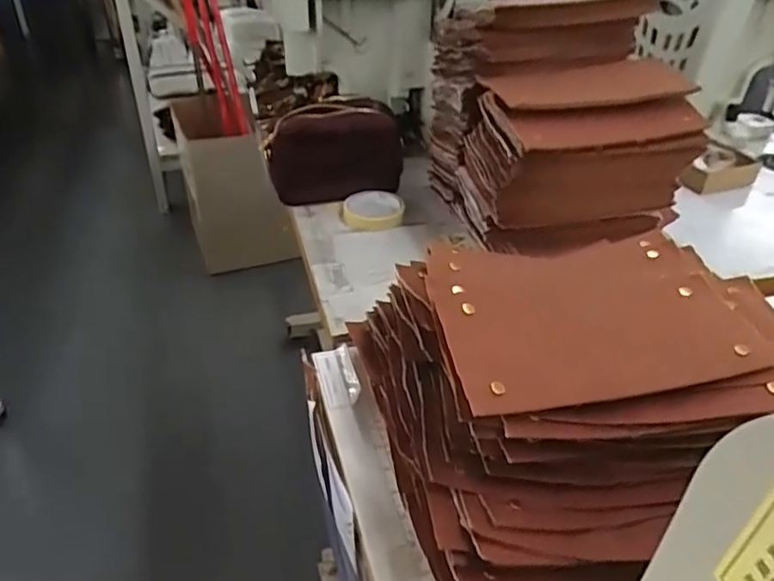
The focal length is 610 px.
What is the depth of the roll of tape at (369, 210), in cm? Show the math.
Endpoints: (341, 208), (405, 208)
Actual size: about 9.6 cm
Size in the image = 405 - 341 = 64 px
Distance = focal length * actual size / size in the image = 610 * 9.6 / 64 = 91.5 cm
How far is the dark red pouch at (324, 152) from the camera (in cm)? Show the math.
Endpoints: (263, 152), (403, 152)
Actual size: about 21.2 cm
Size in the image = 403 - 263 = 140 px
Distance = focal length * actual size / size in the image = 610 * 21.2 / 140 = 92.4 cm
